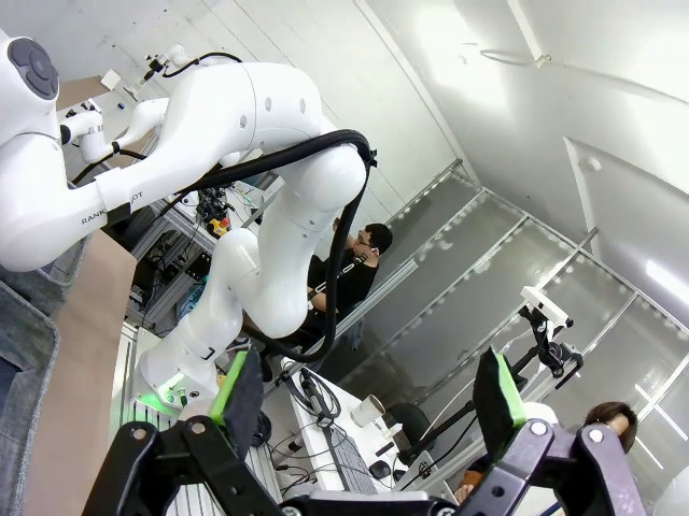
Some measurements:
(1) Find out if the spot at [467, 23] is farther than 4 metres from the camera
Solution: no
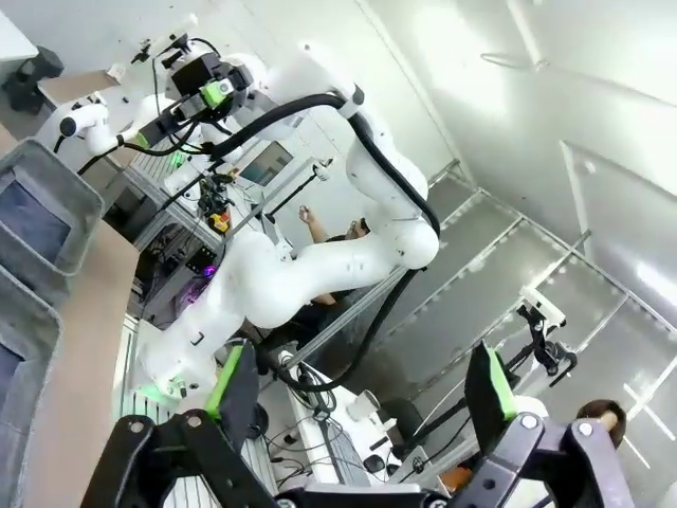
(2) Find out if the spot at [524, 141] is farther than 6 metres from the camera
Solution: no
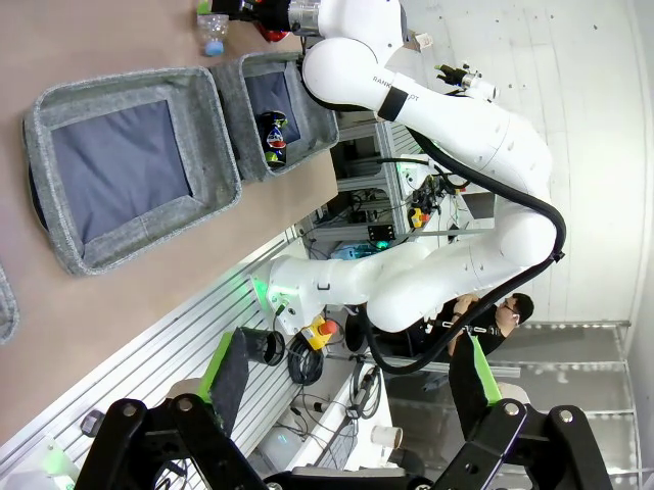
(3) Find out if the spot at [301, 306] is farther than 0.39 metres from the camera
Solution: yes
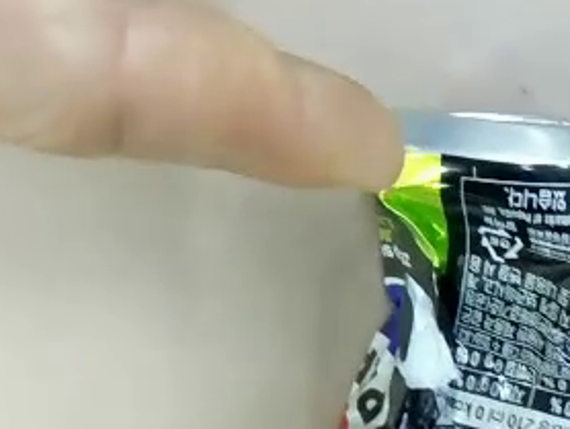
(4) Find out if the spot at [556, 191] is farther than 0.05 metres from the camera
Solution: yes
